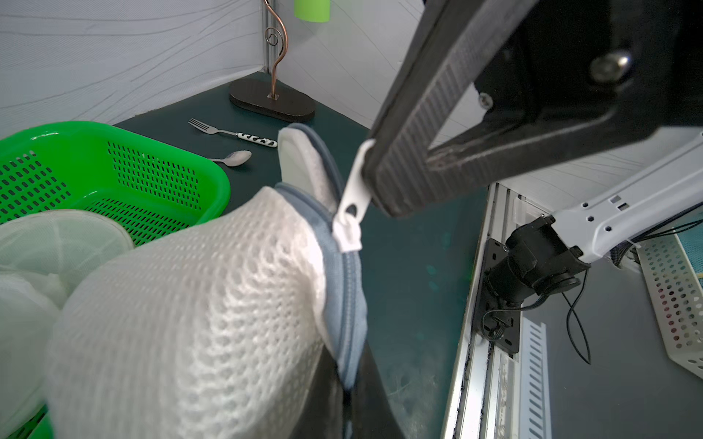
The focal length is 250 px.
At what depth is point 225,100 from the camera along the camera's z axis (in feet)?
1.991

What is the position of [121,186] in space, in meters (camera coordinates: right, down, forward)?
(-0.346, -0.037, 0.378)

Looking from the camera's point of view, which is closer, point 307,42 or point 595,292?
point 595,292

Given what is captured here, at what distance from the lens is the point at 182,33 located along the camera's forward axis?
0.534 meters

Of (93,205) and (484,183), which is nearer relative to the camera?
(484,183)

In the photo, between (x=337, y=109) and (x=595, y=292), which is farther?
(x=337, y=109)

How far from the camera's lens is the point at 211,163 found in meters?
0.339

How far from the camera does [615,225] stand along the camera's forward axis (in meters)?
0.284

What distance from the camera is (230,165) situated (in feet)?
1.535

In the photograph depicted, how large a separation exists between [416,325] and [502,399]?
136mm

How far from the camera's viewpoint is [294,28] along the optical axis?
0.677 m

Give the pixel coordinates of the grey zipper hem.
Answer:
[348, 288]

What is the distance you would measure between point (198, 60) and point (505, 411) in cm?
85.3

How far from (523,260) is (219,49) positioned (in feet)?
2.552

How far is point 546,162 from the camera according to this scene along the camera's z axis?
0.061 metres

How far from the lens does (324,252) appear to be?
7.1 cm

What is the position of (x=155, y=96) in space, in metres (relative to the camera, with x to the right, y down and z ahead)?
(-0.422, -0.238, 0.541)

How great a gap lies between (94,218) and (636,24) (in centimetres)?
46.3
